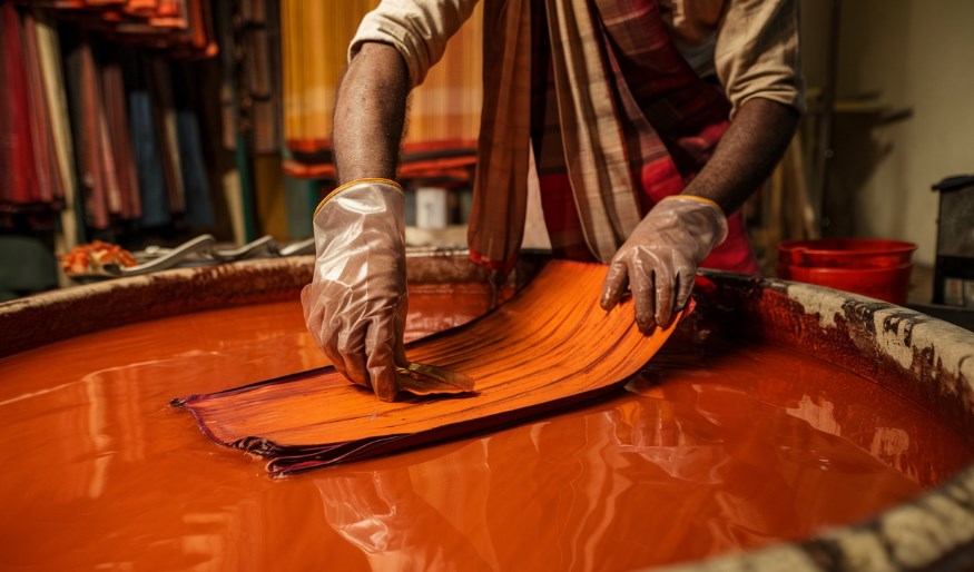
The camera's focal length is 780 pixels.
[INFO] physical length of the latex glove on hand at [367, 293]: 0.26 m
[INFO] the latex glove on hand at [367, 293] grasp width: 0.12 m
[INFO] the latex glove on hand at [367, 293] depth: 0.90 m
